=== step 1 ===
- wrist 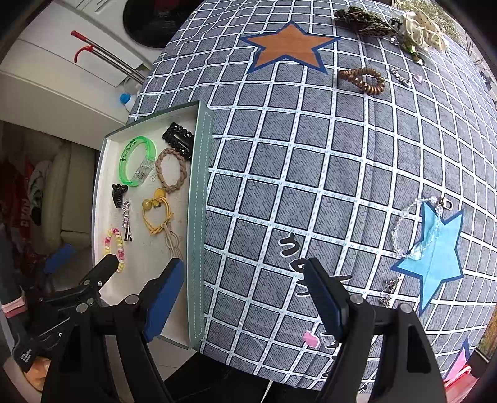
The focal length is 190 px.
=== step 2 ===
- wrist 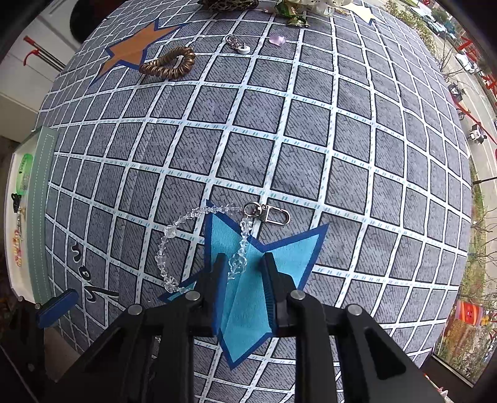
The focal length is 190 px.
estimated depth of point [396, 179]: 123 millimetres
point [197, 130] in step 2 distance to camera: 140 millimetres
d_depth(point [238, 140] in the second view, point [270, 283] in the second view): 49 millimetres
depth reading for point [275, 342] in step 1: 180 millimetres
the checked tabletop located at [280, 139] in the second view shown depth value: 134 millimetres
